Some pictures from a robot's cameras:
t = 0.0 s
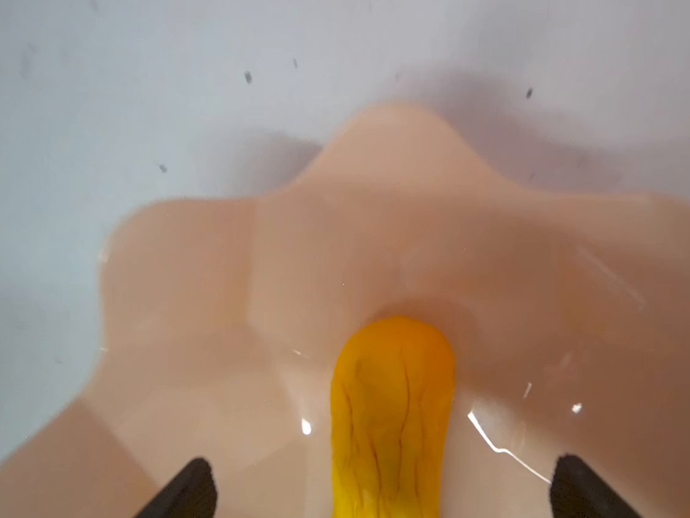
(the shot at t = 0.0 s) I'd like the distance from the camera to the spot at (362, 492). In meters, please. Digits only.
0.133
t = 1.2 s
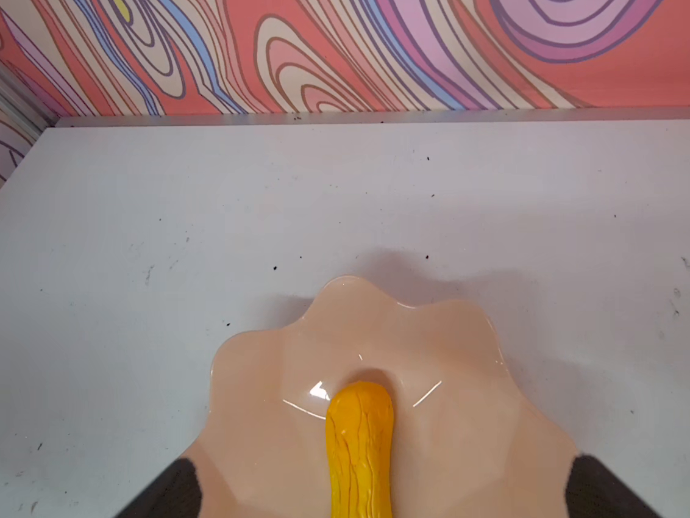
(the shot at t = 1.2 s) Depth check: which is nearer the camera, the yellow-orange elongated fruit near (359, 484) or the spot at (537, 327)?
yellow-orange elongated fruit near (359, 484)
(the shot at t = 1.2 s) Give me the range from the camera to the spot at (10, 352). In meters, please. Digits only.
0.453
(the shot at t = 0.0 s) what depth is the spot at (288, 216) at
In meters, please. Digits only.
0.155
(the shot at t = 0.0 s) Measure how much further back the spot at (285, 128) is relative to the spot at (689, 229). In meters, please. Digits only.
0.108
